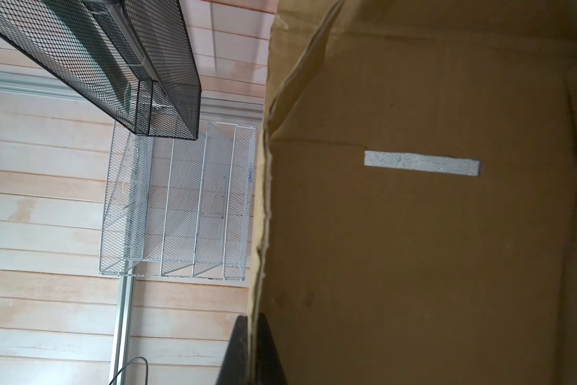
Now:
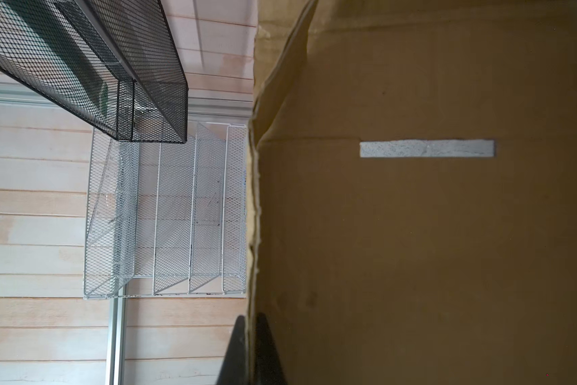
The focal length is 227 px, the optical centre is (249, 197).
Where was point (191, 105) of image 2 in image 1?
[203, 105]
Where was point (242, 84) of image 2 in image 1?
[251, 88]
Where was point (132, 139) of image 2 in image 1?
[148, 133]
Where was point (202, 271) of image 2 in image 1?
[205, 259]
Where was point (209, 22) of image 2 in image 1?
[224, 33]
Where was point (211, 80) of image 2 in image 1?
[222, 83]
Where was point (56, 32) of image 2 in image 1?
[94, 40]
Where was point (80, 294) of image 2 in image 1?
[93, 273]
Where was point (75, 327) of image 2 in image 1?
[86, 303]
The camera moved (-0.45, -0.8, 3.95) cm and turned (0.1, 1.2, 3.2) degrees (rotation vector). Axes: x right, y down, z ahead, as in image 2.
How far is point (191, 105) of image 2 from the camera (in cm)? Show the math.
Same point in image 1: (203, 105)
Lens distortion: small, but non-square pixels can throw off triangulation
Depth by eye ≈ 55.5 cm
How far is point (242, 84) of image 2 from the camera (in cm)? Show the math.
Same point in image 1: (251, 88)
Lens distortion: small, but non-square pixels can throw off triangulation
Depth by eye ≈ 50.1 cm
